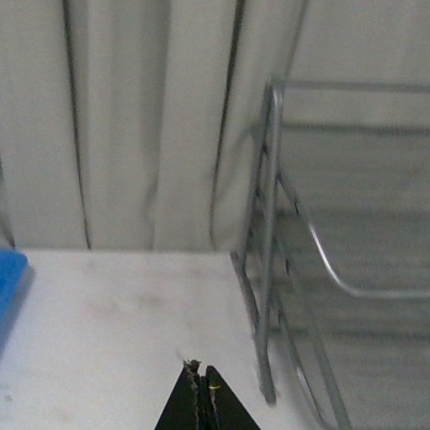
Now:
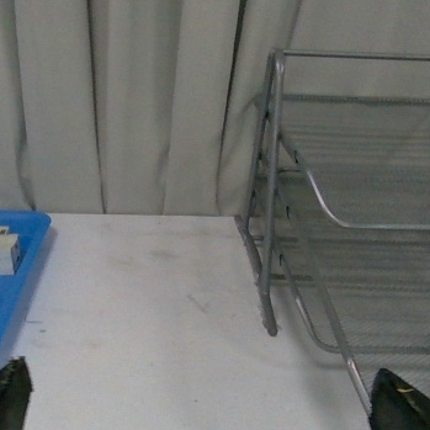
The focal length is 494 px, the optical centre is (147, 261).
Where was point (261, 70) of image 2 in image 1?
[259, 97]
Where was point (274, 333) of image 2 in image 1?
[272, 401]
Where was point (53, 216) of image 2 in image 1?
[31, 254]
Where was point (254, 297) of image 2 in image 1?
[250, 354]
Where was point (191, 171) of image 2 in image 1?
[182, 206]
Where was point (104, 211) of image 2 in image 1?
[88, 247]
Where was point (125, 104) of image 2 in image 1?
[108, 134]
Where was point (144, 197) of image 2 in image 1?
[132, 233]
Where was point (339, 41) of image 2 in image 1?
[346, 65]
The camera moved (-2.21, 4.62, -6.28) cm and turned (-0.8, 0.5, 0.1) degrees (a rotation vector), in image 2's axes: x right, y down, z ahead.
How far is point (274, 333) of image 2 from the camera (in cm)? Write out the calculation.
Same point in image 1: (272, 401)
Lens distortion: small
Without the rotation = (272, 401) rotated by (0.8, -0.5, -0.1) degrees = (267, 393)
Shift in y = 393 - 333 = 60 px
Pixels from centre = 393 - 261 = 132 px
Depth = (focal length * move down - pixels from centre * move ahead) / shift = (494 * 4.62 - 132 * (-6.28)) / 60 = (2282.28 - (-828.96)) / 60 = 3111.24 / 60 = 51.9 cm
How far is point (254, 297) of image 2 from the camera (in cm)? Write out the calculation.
Same point in image 1: (250, 354)
Lens distortion: small
Without the rotation = (250, 354) rotated by (0.8, -0.5, -0.1) degrees = (245, 347)
Shift in y = 347 - 297 = 50 px
Pixels from centre = 347 - 261 = 86 px
Depth = (focal length * move down - pixels from centre * move ahead) / shift = (494 * 4.62 - 86 * (-6.28)) / 50 = (2282.28 - (-540.08)) / 50 = 2822.36 / 50 = 56.4 cm
